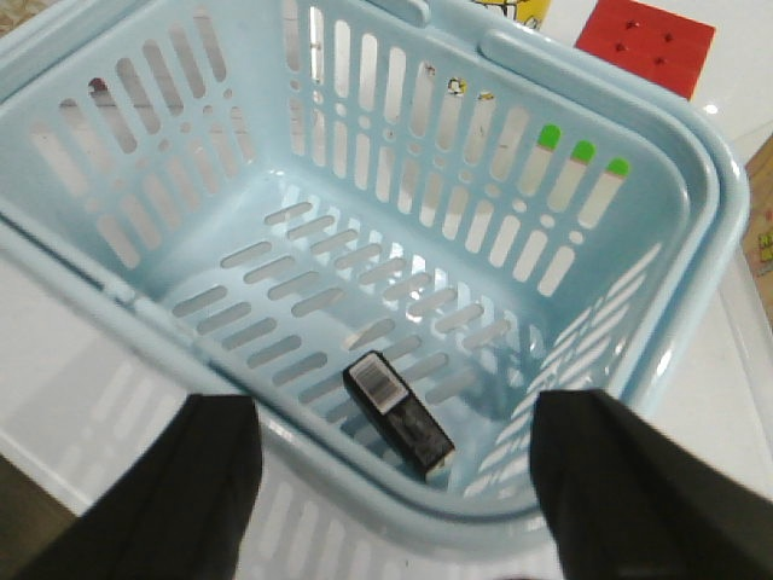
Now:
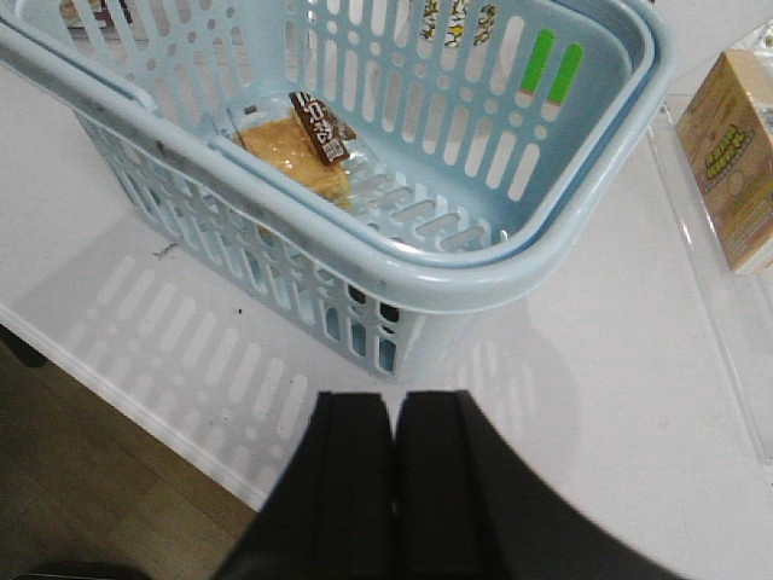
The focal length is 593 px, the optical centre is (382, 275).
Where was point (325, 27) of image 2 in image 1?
[333, 108]
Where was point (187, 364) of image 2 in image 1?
hidden
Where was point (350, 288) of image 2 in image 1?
hidden
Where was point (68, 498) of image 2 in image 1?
hidden
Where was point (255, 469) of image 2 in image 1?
out of view
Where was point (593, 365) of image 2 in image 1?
hidden
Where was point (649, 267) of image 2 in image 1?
[696, 365]
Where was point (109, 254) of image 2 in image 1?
[103, 363]
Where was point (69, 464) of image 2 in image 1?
hidden
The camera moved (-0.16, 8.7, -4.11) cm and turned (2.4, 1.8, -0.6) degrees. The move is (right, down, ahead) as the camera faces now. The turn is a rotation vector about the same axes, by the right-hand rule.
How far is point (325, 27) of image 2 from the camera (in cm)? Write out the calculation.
Same point in image 1: (333, 108)
Lens distortion: small
Corrected for the turn = (333, 108) rotated by (-2.4, -1.8, 0.6) degrees = (316, 133)
Shift in y = 133 - 27 = 106 px
Pixels from centre = 133 - 275 = -142 px
Depth = (focal length · move down - pixels from centre · move ahead) / shift = (593 · 8.7 - (-142) · (-4.11)) / 106 = (5159.1 - 583.62) / 106 = 4575.48 / 106 = 43.2 cm
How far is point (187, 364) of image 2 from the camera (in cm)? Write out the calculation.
Same point in image 1: hidden, so can't triangulate
Depth ≈ 38.7 cm
